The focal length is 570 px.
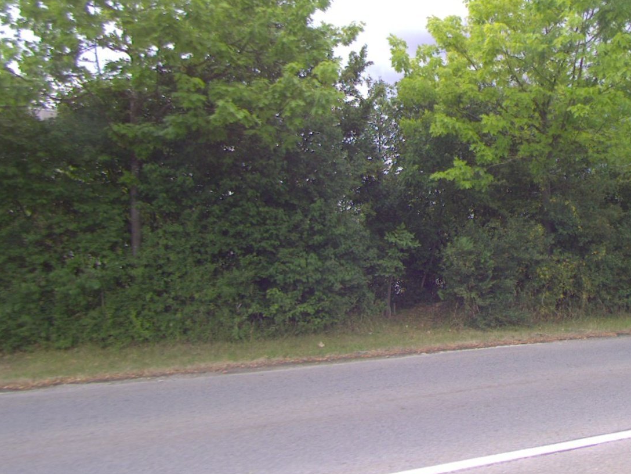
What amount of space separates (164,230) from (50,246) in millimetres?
1594

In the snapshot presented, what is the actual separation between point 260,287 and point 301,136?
287cm

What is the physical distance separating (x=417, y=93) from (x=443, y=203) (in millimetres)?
4235

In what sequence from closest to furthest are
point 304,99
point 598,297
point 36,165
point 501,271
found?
point 304,99
point 36,165
point 501,271
point 598,297

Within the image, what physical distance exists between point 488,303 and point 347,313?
2.86 meters

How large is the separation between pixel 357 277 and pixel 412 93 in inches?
226

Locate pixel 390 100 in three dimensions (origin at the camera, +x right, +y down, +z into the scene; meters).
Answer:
(1.98, -3.42, 14.75)

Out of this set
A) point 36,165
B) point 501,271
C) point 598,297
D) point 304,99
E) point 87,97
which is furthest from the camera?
point 598,297

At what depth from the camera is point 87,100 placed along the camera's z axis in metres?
9.14

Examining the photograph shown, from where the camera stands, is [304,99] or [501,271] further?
[501,271]

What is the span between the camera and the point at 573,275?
1213cm

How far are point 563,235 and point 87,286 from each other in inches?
380

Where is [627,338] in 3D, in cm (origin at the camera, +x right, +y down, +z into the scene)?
(474, 148, 820)

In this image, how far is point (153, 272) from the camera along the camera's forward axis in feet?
30.7

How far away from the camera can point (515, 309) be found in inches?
446

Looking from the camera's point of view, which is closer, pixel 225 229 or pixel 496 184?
pixel 225 229

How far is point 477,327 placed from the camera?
365 inches

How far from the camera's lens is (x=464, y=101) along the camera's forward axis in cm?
1434

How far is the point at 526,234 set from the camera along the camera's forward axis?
11.3m

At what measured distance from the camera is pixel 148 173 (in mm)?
9426

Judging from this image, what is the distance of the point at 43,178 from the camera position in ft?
29.7

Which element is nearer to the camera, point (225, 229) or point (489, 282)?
point (225, 229)

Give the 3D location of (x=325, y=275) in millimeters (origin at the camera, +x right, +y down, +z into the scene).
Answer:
(204, 646, 10228)
